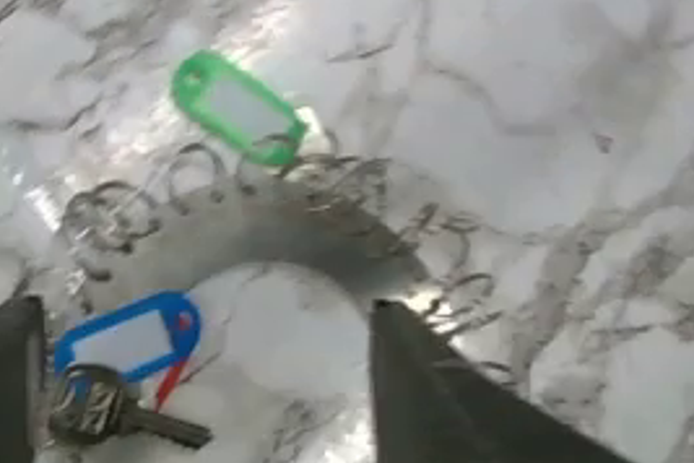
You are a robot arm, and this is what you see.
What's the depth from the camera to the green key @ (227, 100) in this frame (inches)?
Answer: 13.5 in
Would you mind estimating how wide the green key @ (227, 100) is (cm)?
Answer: 2.3 cm
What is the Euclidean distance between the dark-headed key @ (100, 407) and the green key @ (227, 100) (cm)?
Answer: 11.0 cm
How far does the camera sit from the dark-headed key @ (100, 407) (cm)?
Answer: 30.2 cm
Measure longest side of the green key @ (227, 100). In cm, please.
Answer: 4.8 cm
